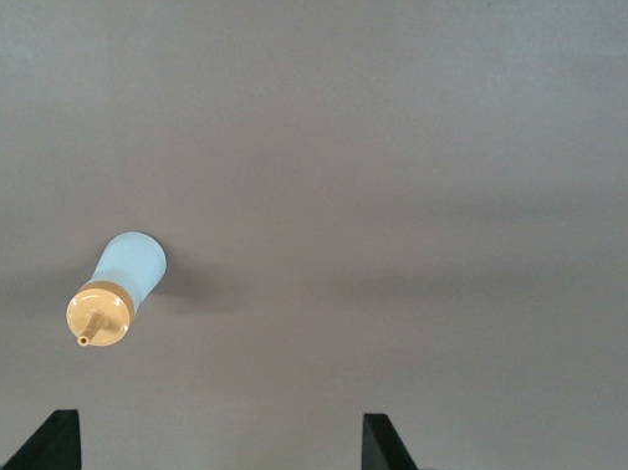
1. Distance from the jaw tips to the bottle along the approach axis?
a) 12.9 cm b) 7.2 cm c) 23.3 cm d) 4.0 cm
c
2. Does the bottle sit on the left-hand side of the gripper in this picture?
a) Yes b) No
a
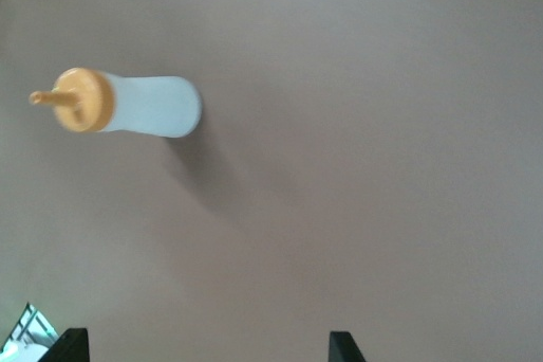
3. Distance from the jaw tips to the bottle located at (92, 101) along the approach axis?
a) 4.0 cm b) 8.6 cm c) 18.5 cm
c
4. Does the bottle located at (92, 101) sit on the left-hand side of the gripper in this picture?
a) No b) Yes
b
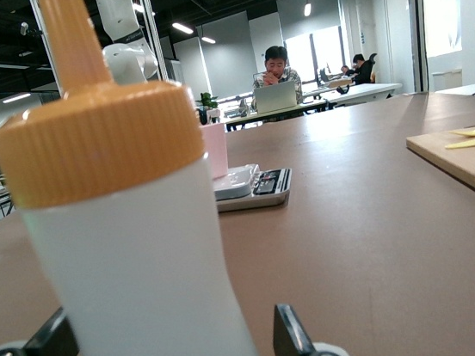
5. Distance from the jaw tips to the scale located at (247, 187) along the approach axis?
a) 19.2 cm b) 31.0 cm
b
6. Does the scale located at (247, 187) sit on the left-hand side of the gripper in this picture?
a) No b) Yes
a
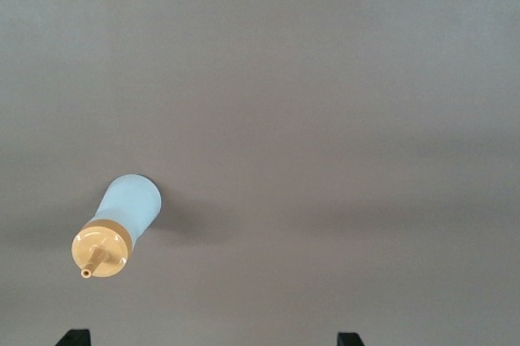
7. Distance from the jaw tips to the bottle along the approach axis?
a) 29.4 cm b) 17.0 cm
a
8. Does the bottle sit on the left-hand side of the gripper in this picture?
a) Yes b) No
a
